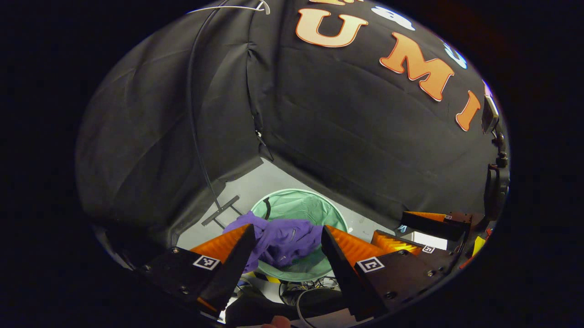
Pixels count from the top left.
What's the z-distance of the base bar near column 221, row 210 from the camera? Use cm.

77.5 cm

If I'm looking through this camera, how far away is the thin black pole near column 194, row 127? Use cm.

32.8 cm

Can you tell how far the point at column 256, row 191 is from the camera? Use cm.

89.3 cm

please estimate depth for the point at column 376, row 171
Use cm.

76.5 cm

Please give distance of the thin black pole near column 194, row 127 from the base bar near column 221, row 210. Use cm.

63.9 cm

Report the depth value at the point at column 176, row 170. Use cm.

55.1 cm

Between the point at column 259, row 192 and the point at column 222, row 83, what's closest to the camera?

the point at column 222, row 83

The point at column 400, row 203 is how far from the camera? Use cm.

81.8 cm

